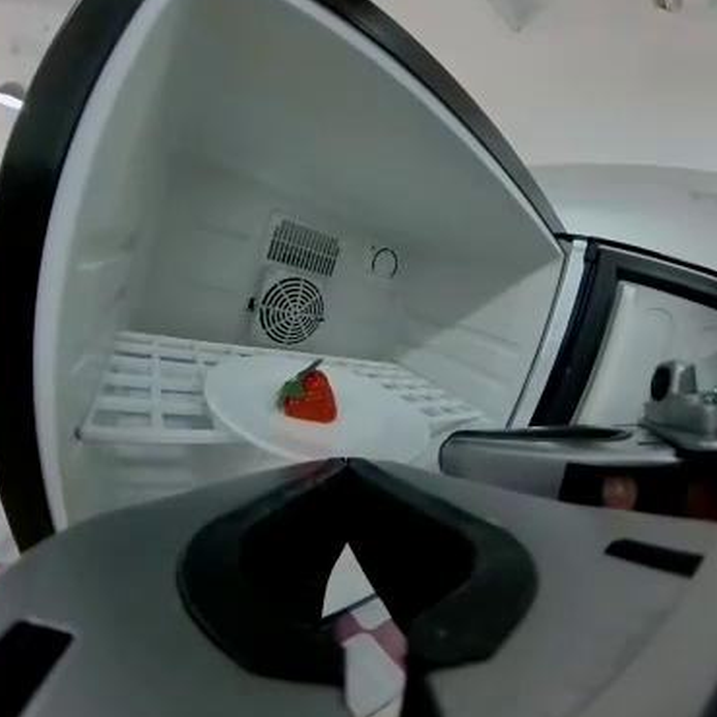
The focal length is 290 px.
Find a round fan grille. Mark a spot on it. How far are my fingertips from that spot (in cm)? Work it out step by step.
Where the fingertips would meet: pixel (365, 452), depth ≈ 11.0 cm
Round fan grille: pixel (293, 311), depth ≈ 32.7 cm
Forward = object depth − fingertip depth = 32.7 − 11.0 = 21.7 cm
Right of the fingertips ≈ -6.7 cm
Down from the fingertips ≈ -6.1 cm
Straight-line distance = √(forward² + right² + down²) = √(21.7² + (-6.7)² + (-6.1)²) = 23.5 cm
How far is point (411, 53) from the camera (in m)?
0.106
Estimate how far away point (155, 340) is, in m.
0.235
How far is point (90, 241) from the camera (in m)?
0.083
